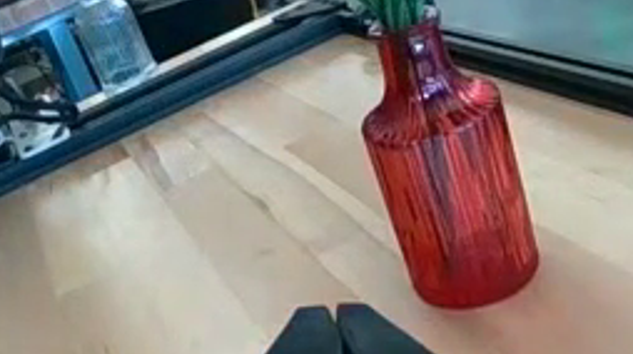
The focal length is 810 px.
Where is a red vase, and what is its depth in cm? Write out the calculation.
Position in the image: (434, 128)
Opposite edges: (404, 32), (490, 300)
Apparent span = sqrt((490 - 404)^2 + (300 - 32)^2) = 281 px
Actual span ≈ 12.5 cm
Depth = focal length * actual span / apparent span = 810 * 12.5 / 281 = 36.0 cm
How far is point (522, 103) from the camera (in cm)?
51.6
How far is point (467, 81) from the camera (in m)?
0.34
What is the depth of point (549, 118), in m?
0.48
